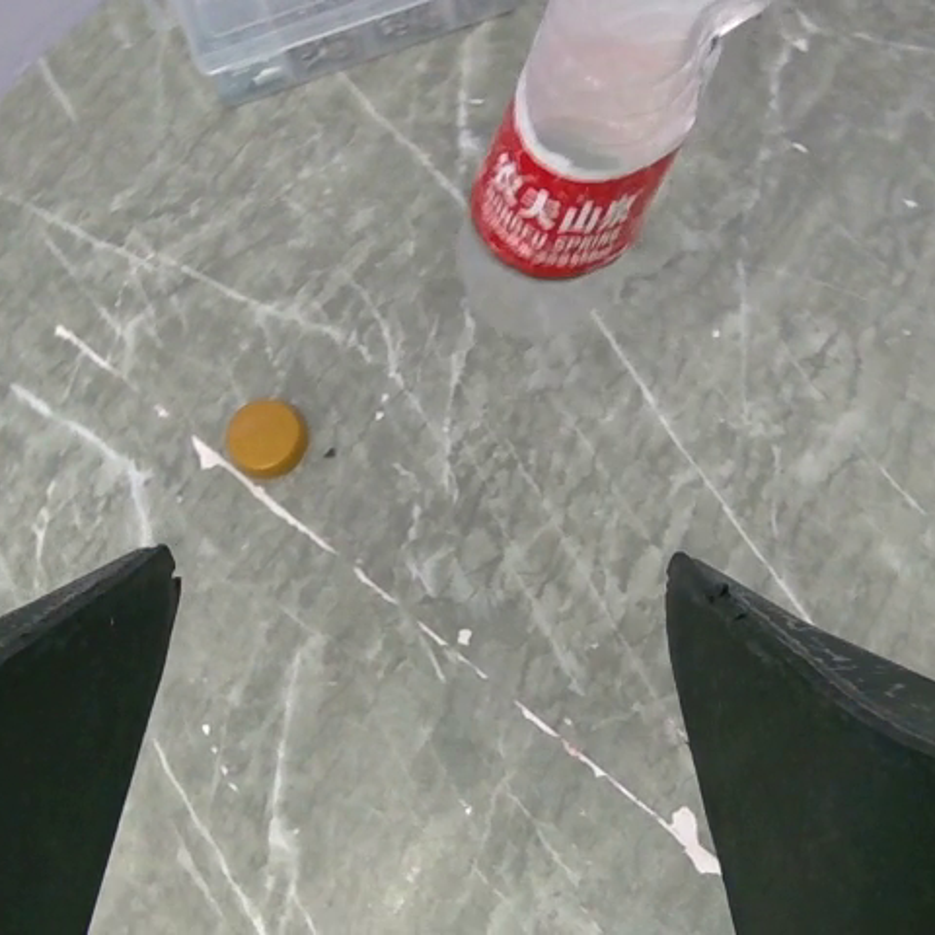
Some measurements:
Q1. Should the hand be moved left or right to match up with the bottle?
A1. Right

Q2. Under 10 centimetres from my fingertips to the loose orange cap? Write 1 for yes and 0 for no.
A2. 0

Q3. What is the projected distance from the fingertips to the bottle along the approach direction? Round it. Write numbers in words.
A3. Thirteen centimetres

